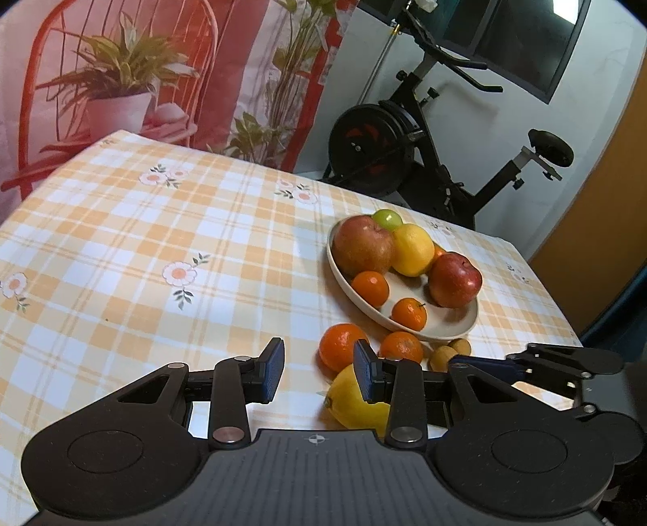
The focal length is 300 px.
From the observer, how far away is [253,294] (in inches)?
10.34

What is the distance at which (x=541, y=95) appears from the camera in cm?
94.5

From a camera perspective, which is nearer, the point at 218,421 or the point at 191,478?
the point at 191,478

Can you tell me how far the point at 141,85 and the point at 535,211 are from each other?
1565mm

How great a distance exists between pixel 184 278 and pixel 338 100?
58.72 inches

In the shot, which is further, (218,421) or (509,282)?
(509,282)

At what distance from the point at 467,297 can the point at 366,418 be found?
7.96 inches

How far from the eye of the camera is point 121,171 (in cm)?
32.9

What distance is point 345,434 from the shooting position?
2.41 inches

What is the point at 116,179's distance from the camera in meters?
0.313

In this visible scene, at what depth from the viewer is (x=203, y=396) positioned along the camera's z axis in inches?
3.65

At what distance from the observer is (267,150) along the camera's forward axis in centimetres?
87.9

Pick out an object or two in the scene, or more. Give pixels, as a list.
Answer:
- green fruit (387, 219)

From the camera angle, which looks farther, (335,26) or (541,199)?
(541,199)

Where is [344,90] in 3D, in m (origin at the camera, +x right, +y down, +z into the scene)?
(0.148, -0.966, 1.380)

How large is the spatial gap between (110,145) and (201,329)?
0.378 meters

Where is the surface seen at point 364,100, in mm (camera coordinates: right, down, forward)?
(274, -980, 1502)

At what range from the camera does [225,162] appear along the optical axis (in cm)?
43.3
